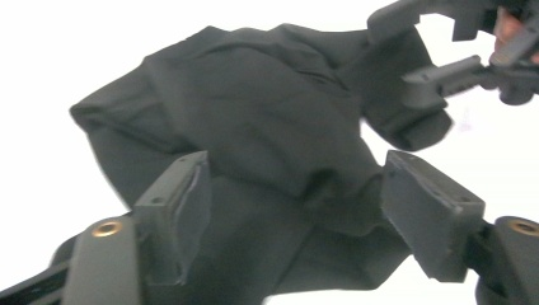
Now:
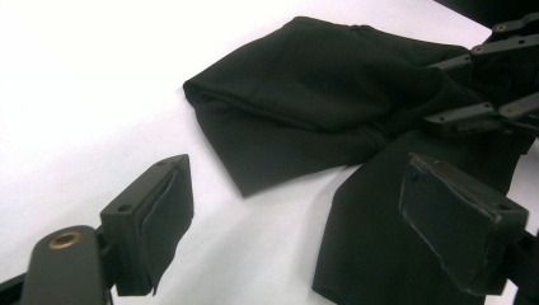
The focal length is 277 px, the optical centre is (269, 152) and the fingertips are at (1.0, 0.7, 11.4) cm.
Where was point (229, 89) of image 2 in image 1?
[131, 112]
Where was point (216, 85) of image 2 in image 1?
[116, 108]
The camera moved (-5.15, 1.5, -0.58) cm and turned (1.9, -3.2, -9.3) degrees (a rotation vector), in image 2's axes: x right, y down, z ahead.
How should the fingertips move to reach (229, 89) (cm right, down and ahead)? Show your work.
Match in image 1: (131, 112)
Lens distortion: small
With the camera's turn undone = (131, 112) rotated by (-1.9, 3.2, 9.3) degrees = (158, 102)
Disparity in x = 158 − 229 = -71 px
Pixels from centre = 158 − 269 = -111 px
Depth = (focal length × move right − pixels from centre × move ahead) / disparity = (277 × (-5.15) − (-111) × (-0.58)) / (-71) = (-1426.55 − 64.38) / (-71) = -1490.93 / (-71) = 21.0 cm
Right of the camera = (x − centre x) × depth / focal length = (229 − 269) × 21.0 / 277 = -3.0 cm
Down from the camera = (y − centre y) × depth / focal length = (89 − 152) × 21.0 / 277 = -4.8 cm
Offset = (right, down, depth) − fingertips = (-3.0, -4.8, 21.0) − (1.0, 0.7, 11.4) = (-4.0, -5.5, 9.6) cm
Between the fingers? no
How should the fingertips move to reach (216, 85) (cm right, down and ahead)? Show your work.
Match in image 1: (116, 108)
Lens distortion: small
With the camera's turn undone = (116, 108) rotated by (-1.9, 3.2, 9.3) degrees = (144, 96)
Disparity in x = 144 − 216 = -72 px
Pixels from centre = 144 − 269 = -125 px
Depth = (focal length × move right − pixels from centre × move ahead) / disparity = (277 × (-5.15) − (-125) × (-0.58)) / (-72) = (-1426.55 − 72.5) / (-72) = -1499.05 / (-72) = 20.8 cm
Right of the camera = (x − centre x) × depth / focal length = (216 − 269) × 20.8 / 277 = -4.0 cm
Down from the camera = (y − centre y) × depth / focal length = (85 − 152) × 20.8 / 277 = -5.0 cm
Offset = (right, down, depth) − fingertips = (-4.0, -5.0, 20.8) − (1.0, 0.7, 11.4) = (-5.0, -5.7, 9.4) cm
Between the fingers? no
